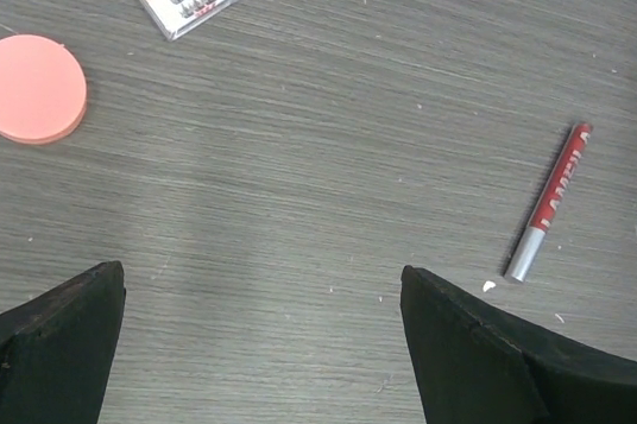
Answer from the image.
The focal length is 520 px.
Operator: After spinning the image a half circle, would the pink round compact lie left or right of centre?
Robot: right
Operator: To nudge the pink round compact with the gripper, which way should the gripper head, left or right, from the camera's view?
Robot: left
